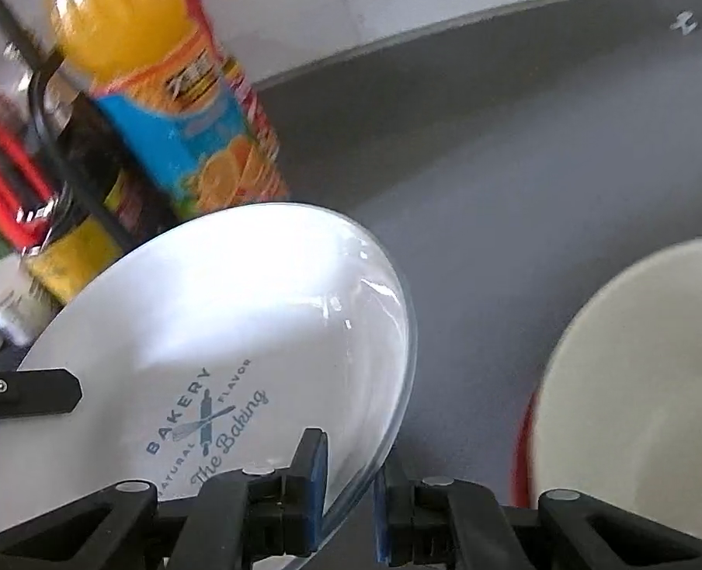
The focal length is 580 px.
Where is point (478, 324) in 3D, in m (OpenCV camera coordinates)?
(0.077, 0.024, 0.340)

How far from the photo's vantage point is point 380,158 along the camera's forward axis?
1.545ft

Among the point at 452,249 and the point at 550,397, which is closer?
the point at 550,397

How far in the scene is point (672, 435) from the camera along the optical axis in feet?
0.731

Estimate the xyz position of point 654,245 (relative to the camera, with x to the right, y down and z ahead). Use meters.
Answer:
(0.193, -0.027, 0.331)

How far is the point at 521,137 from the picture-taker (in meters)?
0.434

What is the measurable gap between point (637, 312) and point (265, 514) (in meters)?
0.164

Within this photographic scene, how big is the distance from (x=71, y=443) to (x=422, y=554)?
0.160 meters

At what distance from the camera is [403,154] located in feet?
1.528

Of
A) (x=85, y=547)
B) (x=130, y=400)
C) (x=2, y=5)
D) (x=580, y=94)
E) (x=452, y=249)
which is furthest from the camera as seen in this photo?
(x=580, y=94)

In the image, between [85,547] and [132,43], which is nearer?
[85,547]

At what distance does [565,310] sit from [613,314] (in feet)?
0.439

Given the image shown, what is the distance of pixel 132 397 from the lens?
20.8 cm

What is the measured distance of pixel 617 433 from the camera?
0.680 feet

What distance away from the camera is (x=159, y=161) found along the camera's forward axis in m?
0.368

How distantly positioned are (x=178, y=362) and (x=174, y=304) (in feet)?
0.078

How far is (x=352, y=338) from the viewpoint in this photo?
0.175 meters

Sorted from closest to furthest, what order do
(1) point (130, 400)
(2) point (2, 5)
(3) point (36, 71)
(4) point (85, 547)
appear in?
(4) point (85, 547), (1) point (130, 400), (2) point (2, 5), (3) point (36, 71)

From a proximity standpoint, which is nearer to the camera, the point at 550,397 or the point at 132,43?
the point at 550,397

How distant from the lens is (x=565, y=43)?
494 mm

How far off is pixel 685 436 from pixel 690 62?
0.379 meters

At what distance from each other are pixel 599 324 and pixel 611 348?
0.013m

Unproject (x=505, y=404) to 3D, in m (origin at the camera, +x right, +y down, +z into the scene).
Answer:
(0.084, 0.065, 0.301)
